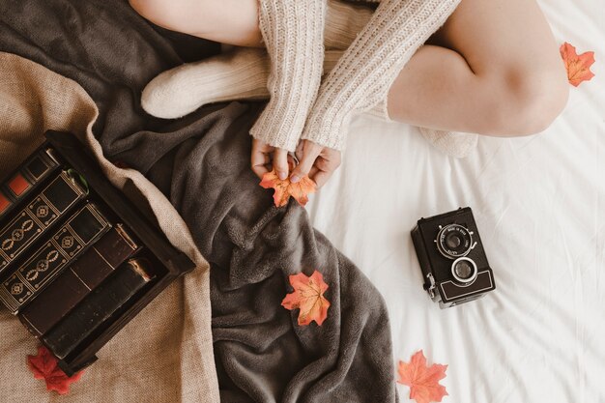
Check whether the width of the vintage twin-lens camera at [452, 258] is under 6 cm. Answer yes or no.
no
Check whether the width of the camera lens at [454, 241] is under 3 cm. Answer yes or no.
no
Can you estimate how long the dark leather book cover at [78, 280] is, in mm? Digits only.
184
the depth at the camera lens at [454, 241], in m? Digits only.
1.227
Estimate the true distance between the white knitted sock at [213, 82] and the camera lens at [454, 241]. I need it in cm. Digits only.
40.7
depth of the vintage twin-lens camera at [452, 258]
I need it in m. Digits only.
1.221
